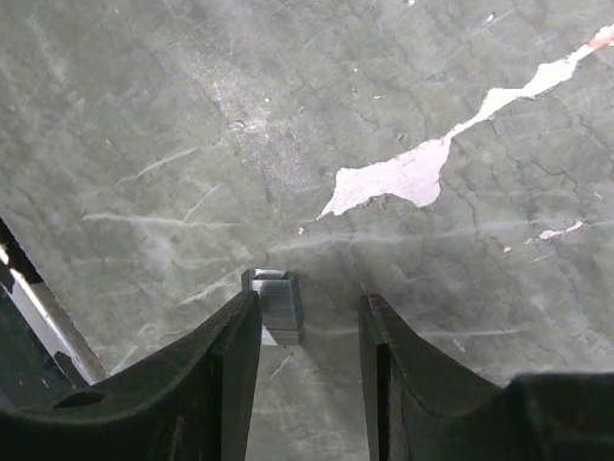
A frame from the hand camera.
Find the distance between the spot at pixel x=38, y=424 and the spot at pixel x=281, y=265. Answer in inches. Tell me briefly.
Just about 4.5 inches.
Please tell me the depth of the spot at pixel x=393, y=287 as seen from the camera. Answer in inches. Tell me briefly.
About 5.8 inches.
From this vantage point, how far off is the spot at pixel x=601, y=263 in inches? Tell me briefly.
About 5.1 inches.
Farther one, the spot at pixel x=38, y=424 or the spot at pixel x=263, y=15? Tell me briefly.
The spot at pixel x=263, y=15 is further.
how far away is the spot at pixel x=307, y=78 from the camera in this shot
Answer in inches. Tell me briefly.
I'd estimate 5.5 inches.
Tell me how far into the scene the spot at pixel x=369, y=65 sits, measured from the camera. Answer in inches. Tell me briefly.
I'd say 5.3 inches.
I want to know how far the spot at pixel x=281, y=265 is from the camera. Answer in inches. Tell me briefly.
That's 6.2 inches.
